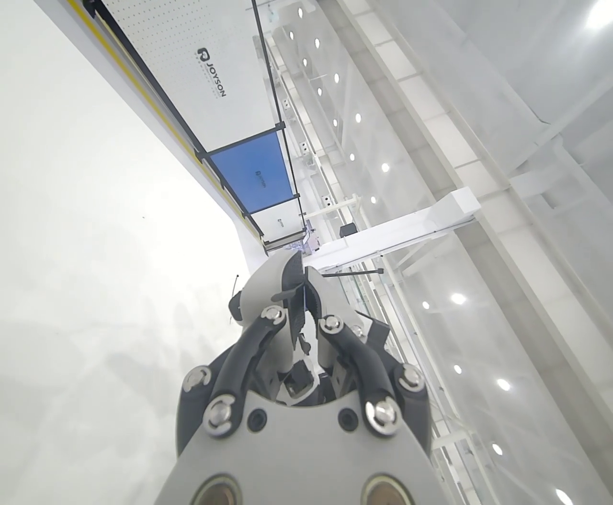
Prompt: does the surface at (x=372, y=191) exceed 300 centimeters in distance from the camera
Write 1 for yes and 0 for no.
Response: 1

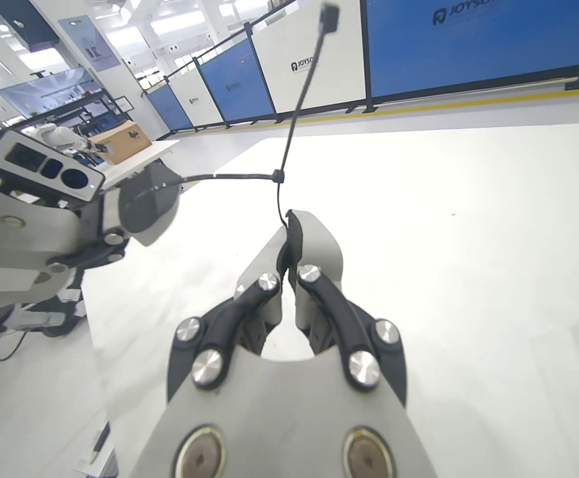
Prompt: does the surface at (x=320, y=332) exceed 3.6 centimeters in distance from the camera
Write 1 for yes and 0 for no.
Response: 1

